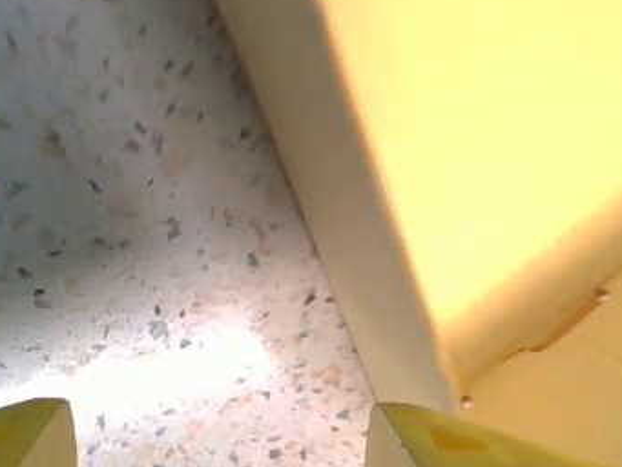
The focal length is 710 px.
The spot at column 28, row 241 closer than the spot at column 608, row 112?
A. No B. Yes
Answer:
B
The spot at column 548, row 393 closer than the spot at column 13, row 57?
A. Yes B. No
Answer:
B
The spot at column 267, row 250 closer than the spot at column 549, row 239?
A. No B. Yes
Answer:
B
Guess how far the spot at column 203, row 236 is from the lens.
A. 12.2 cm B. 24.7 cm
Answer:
A
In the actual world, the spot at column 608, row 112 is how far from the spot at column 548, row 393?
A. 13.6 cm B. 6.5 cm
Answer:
B
